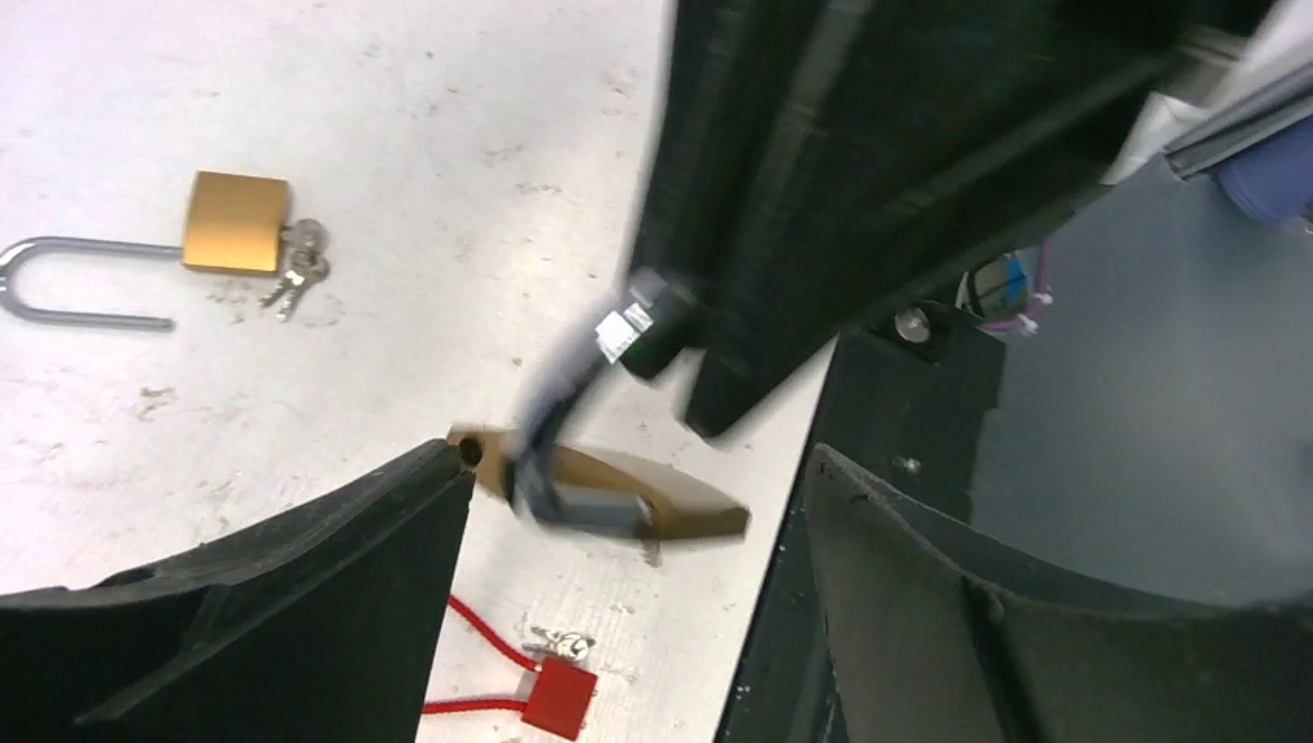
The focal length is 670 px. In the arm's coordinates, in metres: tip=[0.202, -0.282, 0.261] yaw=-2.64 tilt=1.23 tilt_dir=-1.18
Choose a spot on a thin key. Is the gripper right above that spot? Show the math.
Thin key: pixel (307, 271)
Spot straight below the gripper: (629, 455)
Offset right in the image ≈ -0.127 m
Offset up in the image ≈ 0.147 m
Image right, in the arm's axes = (cos(yaw), sin(yaw)) = (cos(-2.64), sin(-2.64)) = (-0.877, -0.481)
Image up, in the arm's axes = (-sin(yaw), cos(yaw)) = (0.481, -0.877)
Move = offset right · image right + offset up · image up = -0.127 · (-0.877, -0.481) + 0.147 · (0.481, -0.877) = (0.182, -0.068) m
Target = tip + move = (0.202, -0.282) + (0.182, -0.068) = (0.384, -0.350) m
Length of the move = √(0.182² + (-0.068)²) = 0.194 m
Lined up (within 0.02 m)? 0.194 ≥ 0.02, so no
